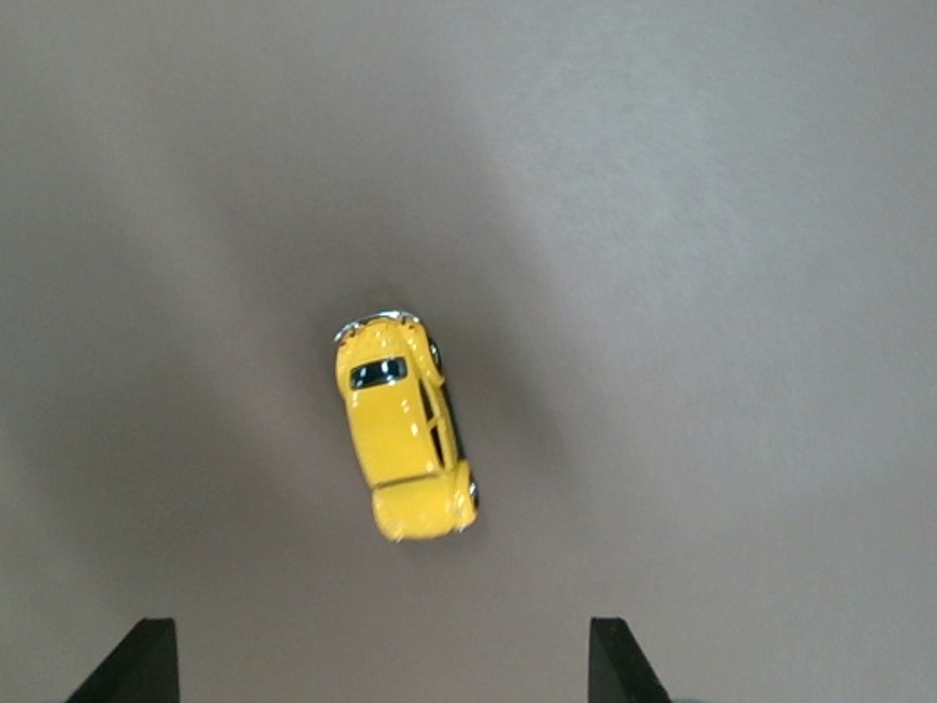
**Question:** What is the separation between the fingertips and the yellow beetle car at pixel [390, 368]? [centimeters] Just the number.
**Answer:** 15.1

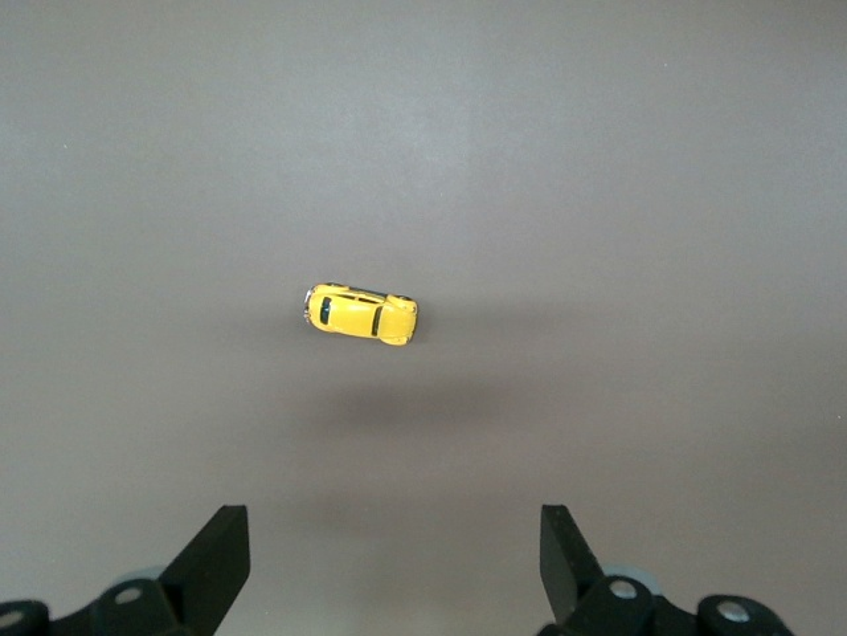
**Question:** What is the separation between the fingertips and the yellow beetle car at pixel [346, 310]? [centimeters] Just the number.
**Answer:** 33.7

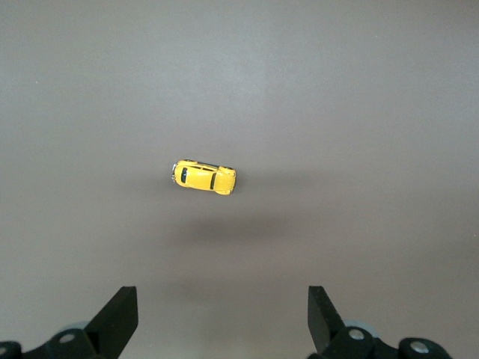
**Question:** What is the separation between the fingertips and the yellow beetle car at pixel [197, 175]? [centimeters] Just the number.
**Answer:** 33.6

